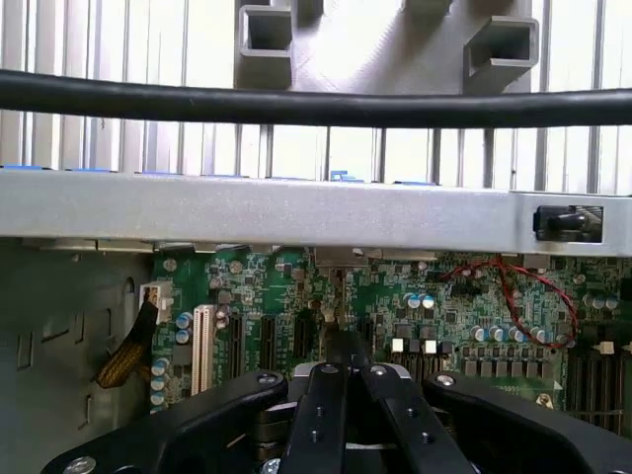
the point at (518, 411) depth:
8.8 cm.
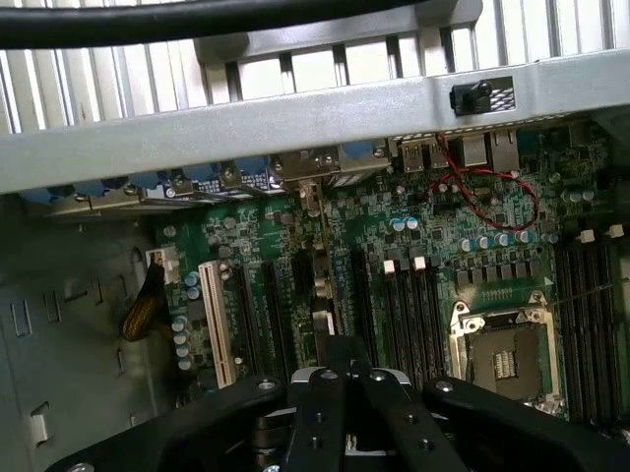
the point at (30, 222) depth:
15.9 cm.
